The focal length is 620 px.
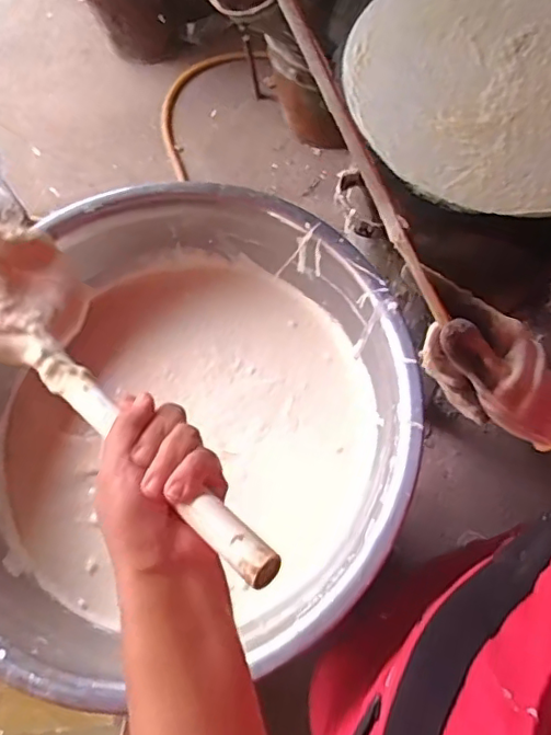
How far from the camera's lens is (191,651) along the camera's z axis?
353 mm

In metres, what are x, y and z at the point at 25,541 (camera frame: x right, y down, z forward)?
(-0.299, 0.206, 0.801)

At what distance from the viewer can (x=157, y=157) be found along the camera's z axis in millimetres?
1732

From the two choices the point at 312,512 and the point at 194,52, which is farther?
the point at 194,52

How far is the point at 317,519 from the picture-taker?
2.509 ft

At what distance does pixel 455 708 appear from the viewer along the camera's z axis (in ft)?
0.953

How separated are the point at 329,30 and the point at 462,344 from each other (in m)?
1.118

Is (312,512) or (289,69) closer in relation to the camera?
(312,512)

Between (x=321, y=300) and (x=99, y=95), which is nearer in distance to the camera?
(x=321, y=300)

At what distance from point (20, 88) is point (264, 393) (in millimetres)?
1753

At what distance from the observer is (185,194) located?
781mm

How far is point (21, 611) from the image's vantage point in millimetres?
689

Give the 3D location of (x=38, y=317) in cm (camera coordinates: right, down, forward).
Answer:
(-17.8, -4.0, 47.9)

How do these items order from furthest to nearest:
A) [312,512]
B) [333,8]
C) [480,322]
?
[333,8]
[312,512]
[480,322]

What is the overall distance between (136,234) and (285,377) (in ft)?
0.900

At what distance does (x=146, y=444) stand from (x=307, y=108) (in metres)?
1.428

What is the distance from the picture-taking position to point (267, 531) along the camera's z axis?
0.762 metres

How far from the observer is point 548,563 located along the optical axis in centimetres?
32.2

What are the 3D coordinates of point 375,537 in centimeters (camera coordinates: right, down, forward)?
(10.0, 16.4, 63.1)

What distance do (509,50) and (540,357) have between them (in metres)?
0.476

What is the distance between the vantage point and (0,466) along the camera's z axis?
820 mm

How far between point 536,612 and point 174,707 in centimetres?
18.6

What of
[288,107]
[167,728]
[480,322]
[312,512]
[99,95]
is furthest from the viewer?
[99,95]
